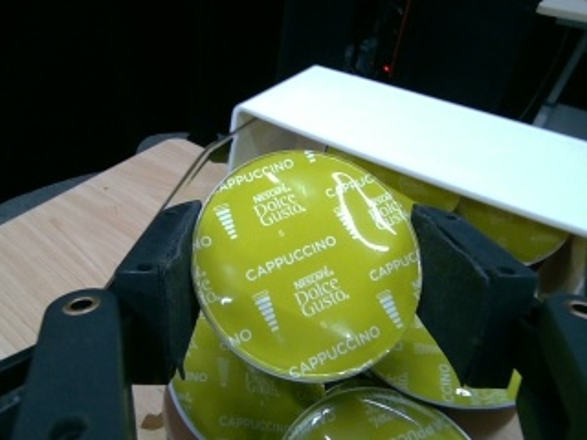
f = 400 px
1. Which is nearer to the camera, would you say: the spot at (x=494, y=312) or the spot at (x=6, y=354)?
The spot at (x=494, y=312)
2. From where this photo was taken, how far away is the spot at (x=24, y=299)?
Around 368 millimetres
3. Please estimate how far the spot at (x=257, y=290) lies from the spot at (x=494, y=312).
Around 42 millimetres
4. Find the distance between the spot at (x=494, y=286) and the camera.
Around 69 millimetres
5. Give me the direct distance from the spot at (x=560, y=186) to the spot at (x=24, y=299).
Around 426 millimetres
